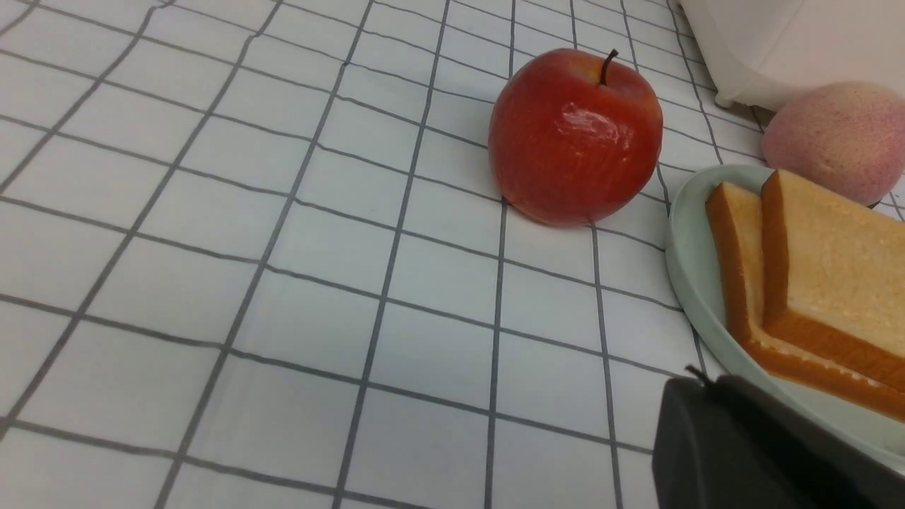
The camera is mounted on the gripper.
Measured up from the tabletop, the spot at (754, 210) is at 2 cm.
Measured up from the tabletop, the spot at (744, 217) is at 2 cm.
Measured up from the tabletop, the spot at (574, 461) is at 0 cm.
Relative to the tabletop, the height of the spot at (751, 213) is 2 cm.
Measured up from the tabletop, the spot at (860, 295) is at 3 cm.
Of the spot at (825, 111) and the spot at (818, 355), the spot at (818, 355) is lower.
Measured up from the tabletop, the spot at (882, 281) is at 3 cm.
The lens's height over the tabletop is 19 cm.
